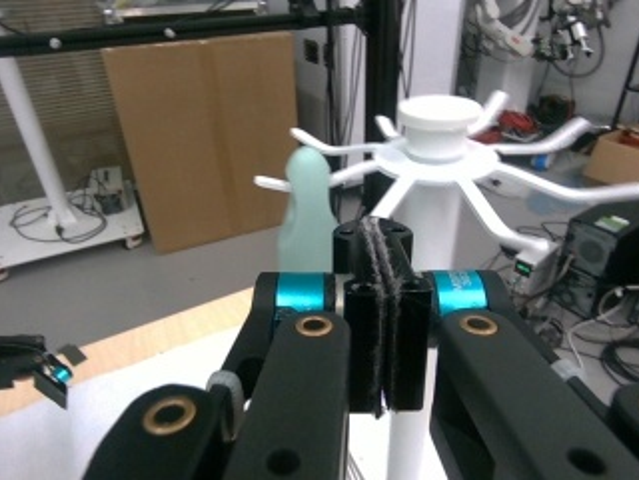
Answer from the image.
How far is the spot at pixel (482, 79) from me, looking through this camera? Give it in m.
approx. 2.7 m
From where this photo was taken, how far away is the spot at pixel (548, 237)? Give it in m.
approx. 2.0 m
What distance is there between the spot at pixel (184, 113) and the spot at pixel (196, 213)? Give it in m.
approx. 0.5 m
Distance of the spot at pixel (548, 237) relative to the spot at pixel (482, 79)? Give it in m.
approx. 1.3 m
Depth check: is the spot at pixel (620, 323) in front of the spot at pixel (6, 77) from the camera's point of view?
yes
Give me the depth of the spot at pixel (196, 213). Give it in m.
approx. 2.0 m
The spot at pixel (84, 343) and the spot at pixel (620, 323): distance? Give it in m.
approx. 1.9 m
